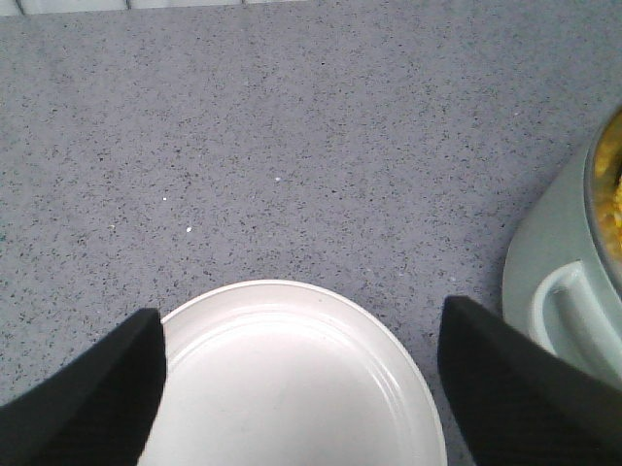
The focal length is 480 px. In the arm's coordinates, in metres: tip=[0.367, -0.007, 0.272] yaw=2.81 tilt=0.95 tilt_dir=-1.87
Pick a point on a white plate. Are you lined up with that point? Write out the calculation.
White plate: pixel (286, 378)
Where the gripper would land if it went straight down: (305, 444)
Gap right in the image ≈ -0.012 m
Gap up in the image ≈ 0.038 m
Image right, in the arm's axes = (cos(yaw), sin(yaw)) = (cos(2.81), sin(2.81)) = (-0.946, 0.326)
Image up, in the arm's axes = (-sin(yaw), cos(yaw)) = (-0.326, -0.946)
Move = gap right × image right + gap up × image up = -0.012 × (-0.946, 0.326) + 0.038 × (-0.326, -0.946) = (-0.001, -0.040) m
Target = tip + move = (0.367, -0.007) + (-0.001, -0.040) = (0.366, -0.047) m
Distance to move = √((-0.001)² + (-0.040)²) = 0.040 m
Lined up (within 0.02 m)? 0.040 ≥ 0.02, so no
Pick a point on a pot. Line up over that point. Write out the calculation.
Pot: pixel (562, 272)
Where the gripper would land if it went straight down: (305, 444)
Gap right in the image ≈ 0.117 m
Gap up in the image ≈ 0.054 m
Image right, in the arm's axes = (cos(yaw), sin(yaw)) = (cos(2.81), sin(2.81)) = (-0.946, 0.326)
Image up, in the arm's axes = (-sin(yaw), cos(yaw)) = (-0.326, -0.946)
Move = gap right × image right + gap up × image up = 0.117 × (-0.946, 0.326) + 0.054 × (-0.326, -0.946) = (-0.128, -0.013) m
Target = tip + move = (0.367, -0.007) + (-0.128, -0.013) = (0.239, -0.020) m
Distance to move = √((-0.128)² + (-0.013)²) = 0.129 m
Lined up before moving (within 0.02 m)? 0.129 ≥ 0.02, so no
